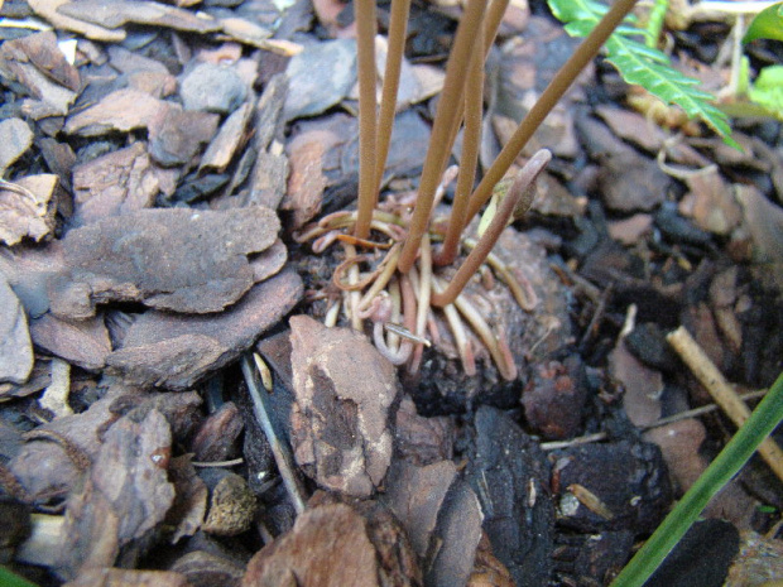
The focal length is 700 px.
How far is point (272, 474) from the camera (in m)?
0.15
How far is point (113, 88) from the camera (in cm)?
19.8
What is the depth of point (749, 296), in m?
0.22
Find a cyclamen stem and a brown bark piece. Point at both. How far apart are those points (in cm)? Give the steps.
Cyclamen stem: at (495, 226), depth ≈ 14.8 cm
Brown bark piece: at (164, 259), depth ≈ 16.4 cm
Offset across the image ≈ 7.6 cm
Depth offset = 16.4 - 14.8 = 1.6 cm
Distance = √(offset across the image² + depth offset²) = √(7.6² + 1.6²) = 7.8 cm
